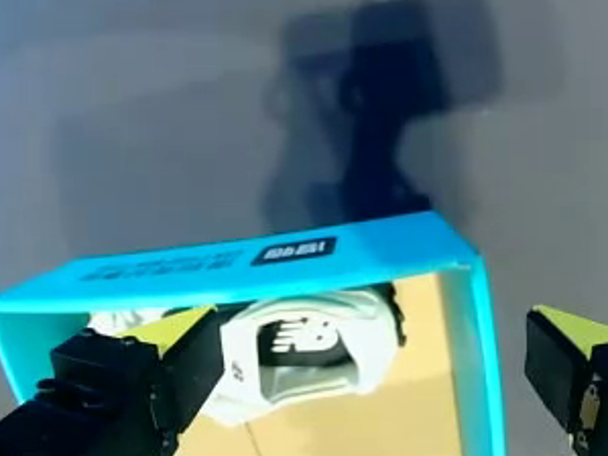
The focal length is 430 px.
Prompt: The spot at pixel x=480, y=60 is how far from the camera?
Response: About 320 mm

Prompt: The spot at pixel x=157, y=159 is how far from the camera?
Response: About 376 mm

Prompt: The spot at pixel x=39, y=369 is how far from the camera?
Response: About 329 mm

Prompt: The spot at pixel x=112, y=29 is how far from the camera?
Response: About 360 mm

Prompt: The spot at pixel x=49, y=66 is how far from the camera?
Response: About 378 mm

